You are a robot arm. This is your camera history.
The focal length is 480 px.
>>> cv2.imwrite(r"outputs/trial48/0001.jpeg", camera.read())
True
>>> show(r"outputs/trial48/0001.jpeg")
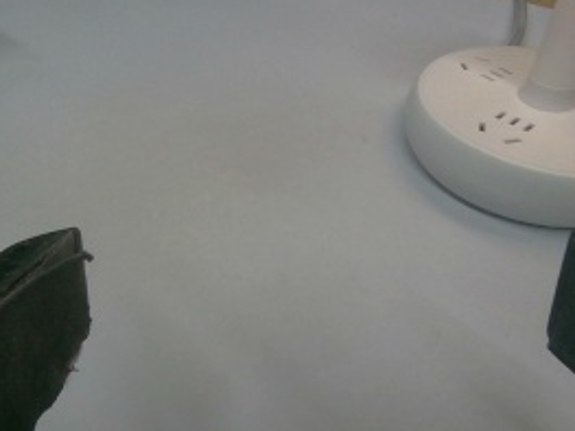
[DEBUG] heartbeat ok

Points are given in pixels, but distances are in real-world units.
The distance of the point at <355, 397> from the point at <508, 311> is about 7 centimetres.
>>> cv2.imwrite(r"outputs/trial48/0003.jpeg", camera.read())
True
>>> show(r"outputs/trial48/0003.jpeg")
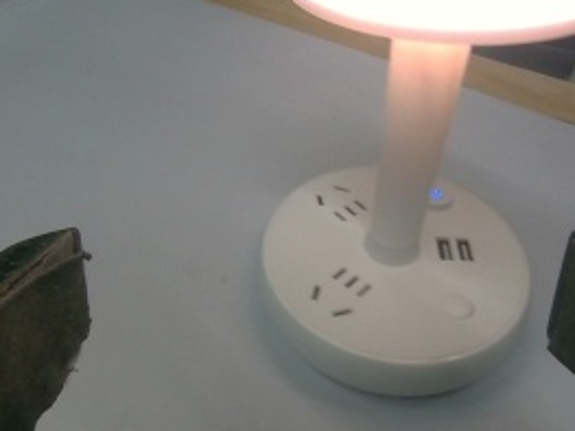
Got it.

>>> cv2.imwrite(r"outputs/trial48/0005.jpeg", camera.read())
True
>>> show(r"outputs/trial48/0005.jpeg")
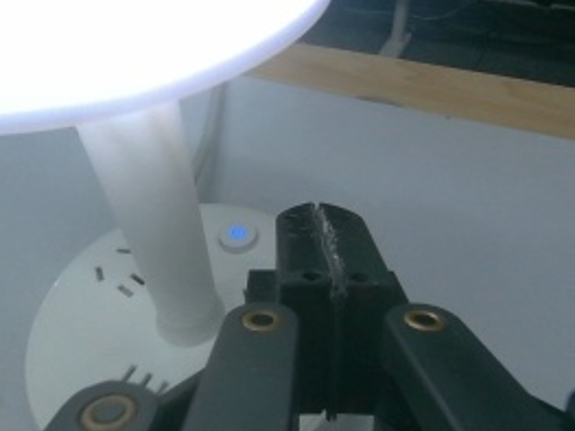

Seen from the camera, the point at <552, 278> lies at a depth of 22 centimetres.
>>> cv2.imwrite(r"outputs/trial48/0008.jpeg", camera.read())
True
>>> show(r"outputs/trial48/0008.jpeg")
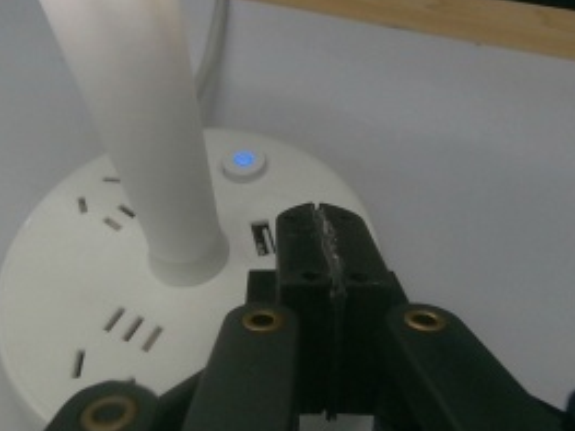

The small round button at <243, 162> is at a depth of 16 centimetres.
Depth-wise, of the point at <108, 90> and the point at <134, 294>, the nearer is the point at <108, 90>.
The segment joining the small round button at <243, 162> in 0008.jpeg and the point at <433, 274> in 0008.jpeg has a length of 8 centimetres.
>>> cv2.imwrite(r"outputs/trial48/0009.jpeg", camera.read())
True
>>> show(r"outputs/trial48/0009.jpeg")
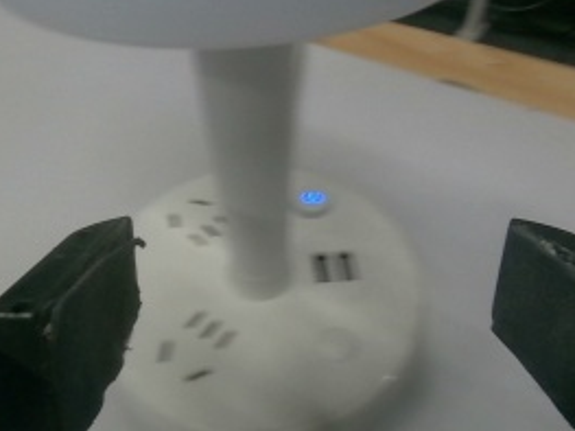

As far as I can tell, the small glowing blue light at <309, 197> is 19 centimetres from the camera.
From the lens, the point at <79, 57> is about 32 centimetres away.
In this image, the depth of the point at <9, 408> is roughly 6 centimetres.
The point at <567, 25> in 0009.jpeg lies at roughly 161 centimetres from the camera.
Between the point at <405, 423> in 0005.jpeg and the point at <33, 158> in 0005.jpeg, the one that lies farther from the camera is the point at <33, 158> in 0005.jpeg.
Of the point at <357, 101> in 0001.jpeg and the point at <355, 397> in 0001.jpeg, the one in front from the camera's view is the point at <355, 397> in 0001.jpeg.
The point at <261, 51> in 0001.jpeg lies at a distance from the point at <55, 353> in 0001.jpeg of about 28 centimetres.
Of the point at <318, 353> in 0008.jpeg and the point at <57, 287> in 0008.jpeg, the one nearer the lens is the point at <318, 353> in 0008.jpeg.
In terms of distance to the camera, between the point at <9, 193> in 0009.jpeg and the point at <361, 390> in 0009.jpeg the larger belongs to the point at <9, 193> in 0009.jpeg.
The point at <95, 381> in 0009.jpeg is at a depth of 7 centimetres.
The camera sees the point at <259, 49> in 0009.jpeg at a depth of 9 centimetres.
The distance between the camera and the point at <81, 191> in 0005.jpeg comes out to 25 centimetres.
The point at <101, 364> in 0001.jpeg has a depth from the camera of 15 centimetres.
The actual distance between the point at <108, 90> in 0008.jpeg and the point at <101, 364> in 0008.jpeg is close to 7 centimetres.
